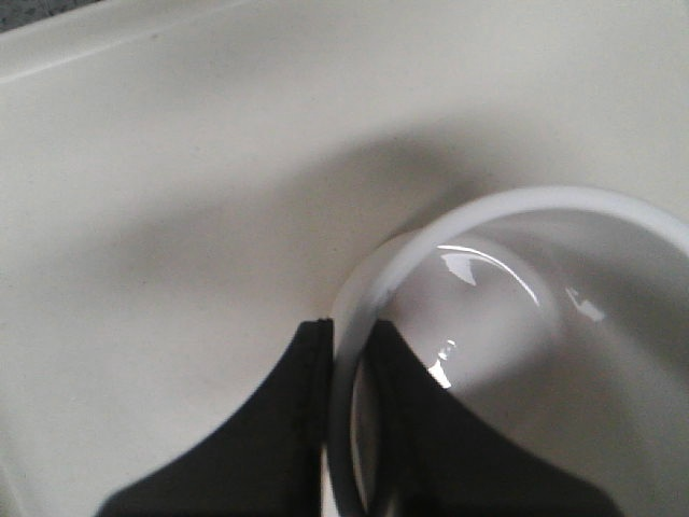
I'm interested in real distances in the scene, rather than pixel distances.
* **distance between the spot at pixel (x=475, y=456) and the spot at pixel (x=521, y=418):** 11.8 centimeters
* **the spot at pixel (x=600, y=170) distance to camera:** 19.7 centimeters
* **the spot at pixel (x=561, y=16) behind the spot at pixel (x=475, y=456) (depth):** 12.8 centimeters
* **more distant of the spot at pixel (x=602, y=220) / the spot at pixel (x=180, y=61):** the spot at pixel (x=180, y=61)
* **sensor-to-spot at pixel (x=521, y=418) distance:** 17.3 centimeters
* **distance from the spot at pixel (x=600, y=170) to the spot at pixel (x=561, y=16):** 5.8 centimeters
